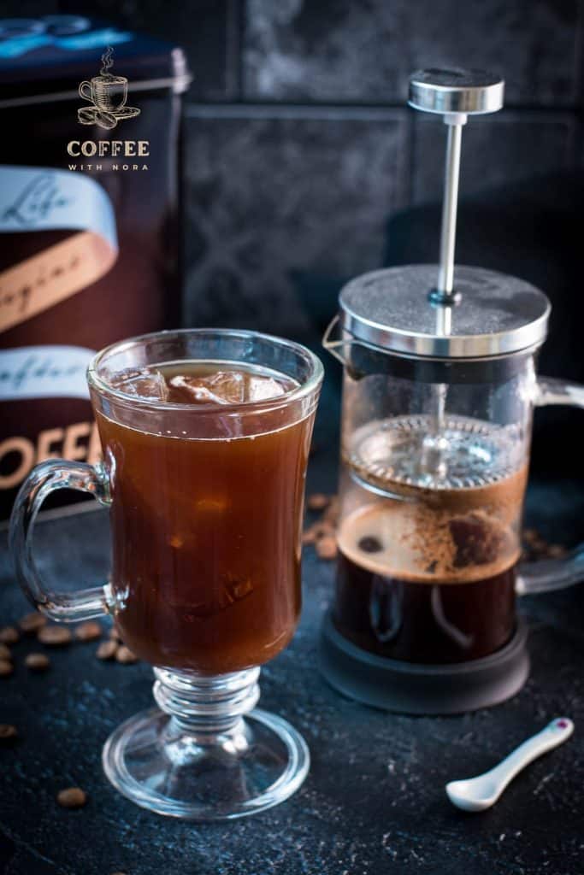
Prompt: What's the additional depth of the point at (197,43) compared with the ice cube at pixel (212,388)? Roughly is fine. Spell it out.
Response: two hundred eighty-two millimetres

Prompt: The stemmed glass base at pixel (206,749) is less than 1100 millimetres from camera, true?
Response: yes

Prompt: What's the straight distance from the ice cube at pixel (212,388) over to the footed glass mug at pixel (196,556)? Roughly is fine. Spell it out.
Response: fifty-six millimetres

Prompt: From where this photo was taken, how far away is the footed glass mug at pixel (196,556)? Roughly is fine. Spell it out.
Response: six hundred thirty-two millimetres

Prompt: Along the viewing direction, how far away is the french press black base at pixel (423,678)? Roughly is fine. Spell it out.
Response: six hundred ninety-nine millimetres

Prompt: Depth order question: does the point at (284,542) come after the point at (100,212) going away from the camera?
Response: no

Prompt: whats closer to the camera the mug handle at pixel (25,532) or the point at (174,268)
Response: the mug handle at pixel (25,532)

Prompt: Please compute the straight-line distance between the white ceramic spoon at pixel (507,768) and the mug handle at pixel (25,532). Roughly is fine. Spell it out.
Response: one hundred seventy-eight millimetres

